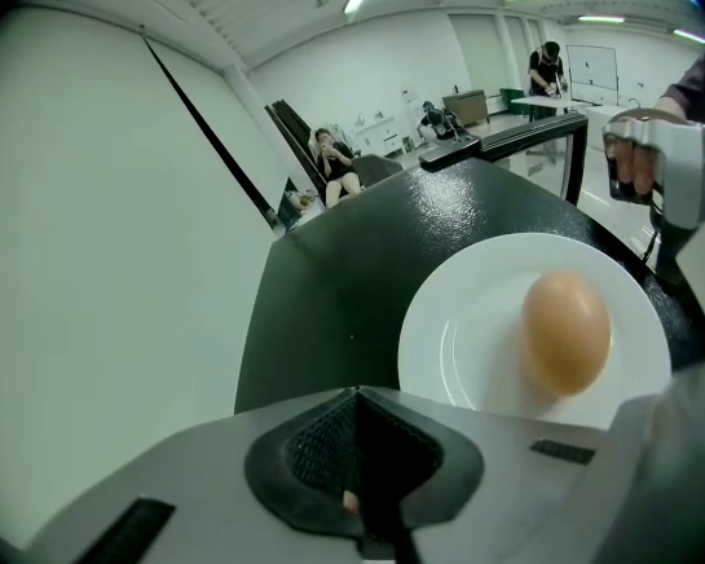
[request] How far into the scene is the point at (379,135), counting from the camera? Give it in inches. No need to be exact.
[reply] 139 in.
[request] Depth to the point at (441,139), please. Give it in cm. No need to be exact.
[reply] 310 cm.
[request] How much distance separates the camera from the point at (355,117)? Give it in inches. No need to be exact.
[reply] 128 in.
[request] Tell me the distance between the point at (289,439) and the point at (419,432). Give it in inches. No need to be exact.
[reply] 2 in.
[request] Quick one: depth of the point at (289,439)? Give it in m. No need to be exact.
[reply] 0.06 m.
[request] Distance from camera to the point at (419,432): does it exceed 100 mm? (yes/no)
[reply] No.
